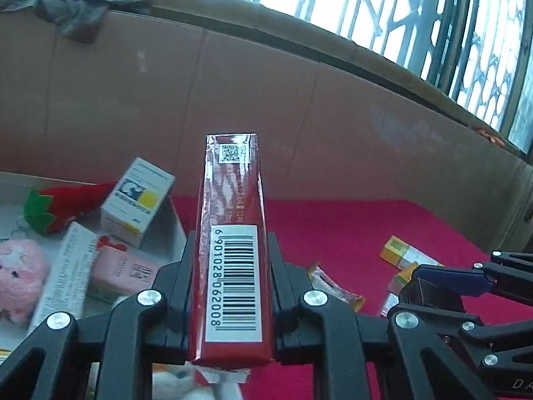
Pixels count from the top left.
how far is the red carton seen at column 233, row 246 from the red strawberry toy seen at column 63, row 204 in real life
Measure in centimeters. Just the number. 27.4
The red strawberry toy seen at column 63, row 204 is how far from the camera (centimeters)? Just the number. 28.8
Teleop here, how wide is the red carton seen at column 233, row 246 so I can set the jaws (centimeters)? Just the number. 2.1
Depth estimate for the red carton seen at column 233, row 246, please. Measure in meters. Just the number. 0.083
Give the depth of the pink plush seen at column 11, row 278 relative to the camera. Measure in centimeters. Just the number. 17.7
